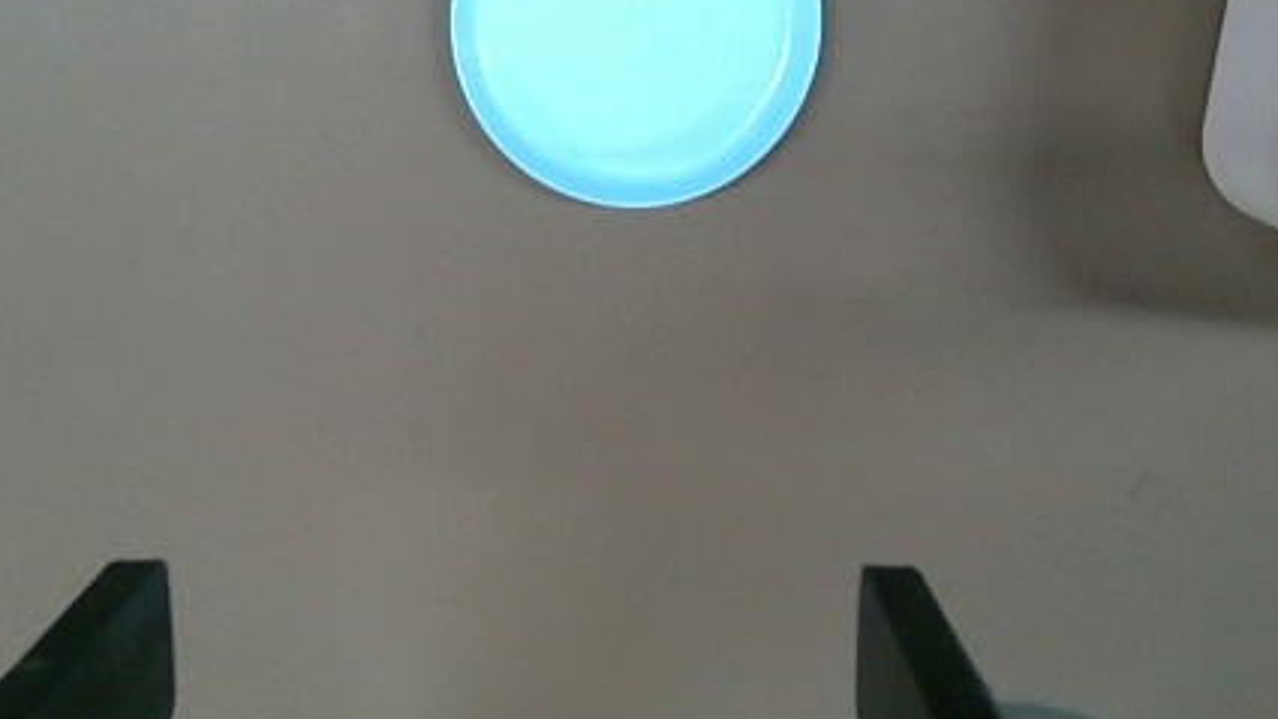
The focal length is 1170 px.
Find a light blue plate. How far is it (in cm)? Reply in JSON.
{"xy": [632, 4], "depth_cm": 59.3}
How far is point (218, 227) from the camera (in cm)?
62.5
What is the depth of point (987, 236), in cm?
61.6
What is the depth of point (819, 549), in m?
0.646
